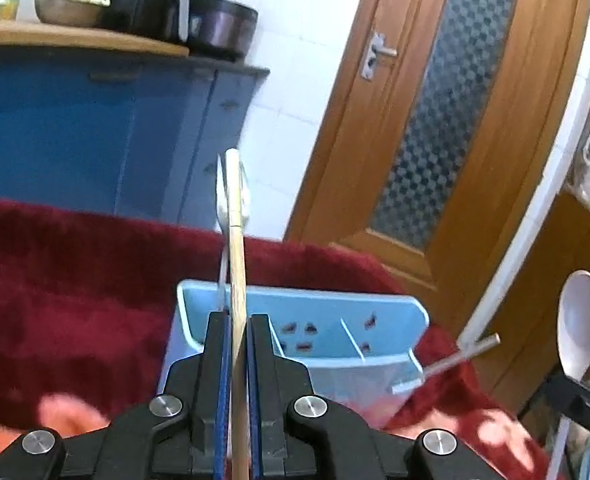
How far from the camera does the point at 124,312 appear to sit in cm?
34.8

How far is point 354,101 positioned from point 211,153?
0.559 meters

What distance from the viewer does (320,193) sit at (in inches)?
62.94

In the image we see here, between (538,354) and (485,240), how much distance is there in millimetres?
560

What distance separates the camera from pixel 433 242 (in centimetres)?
155.6

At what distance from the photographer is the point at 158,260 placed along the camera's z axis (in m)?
0.444

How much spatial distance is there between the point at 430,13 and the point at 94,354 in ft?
4.898

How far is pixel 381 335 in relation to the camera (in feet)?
1.087

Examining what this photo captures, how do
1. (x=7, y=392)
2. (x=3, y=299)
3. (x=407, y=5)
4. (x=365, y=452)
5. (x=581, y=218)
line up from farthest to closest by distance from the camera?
(x=407, y=5)
(x=581, y=218)
(x=3, y=299)
(x=7, y=392)
(x=365, y=452)

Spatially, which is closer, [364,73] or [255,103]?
[364,73]

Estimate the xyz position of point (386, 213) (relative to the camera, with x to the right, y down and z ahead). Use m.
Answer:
(0.356, -0.100, 1.576)

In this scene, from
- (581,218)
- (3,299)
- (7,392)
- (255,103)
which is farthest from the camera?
(255,103)

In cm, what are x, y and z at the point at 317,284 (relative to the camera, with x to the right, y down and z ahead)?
(2.9, 5.5, 51.9)

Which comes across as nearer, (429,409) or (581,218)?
(429,409)

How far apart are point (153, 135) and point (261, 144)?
681 millimetres

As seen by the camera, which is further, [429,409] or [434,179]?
[434,179]

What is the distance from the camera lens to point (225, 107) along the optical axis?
132.2 centimetres

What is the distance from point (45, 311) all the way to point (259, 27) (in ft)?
4.694

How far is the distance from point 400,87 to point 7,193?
51.00 inches

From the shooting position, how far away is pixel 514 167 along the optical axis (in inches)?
54.46

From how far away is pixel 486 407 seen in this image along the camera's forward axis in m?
0.397

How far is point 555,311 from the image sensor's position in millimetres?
1050

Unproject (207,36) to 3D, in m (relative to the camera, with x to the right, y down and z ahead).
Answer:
(-0.277, -0.677, 1.232)
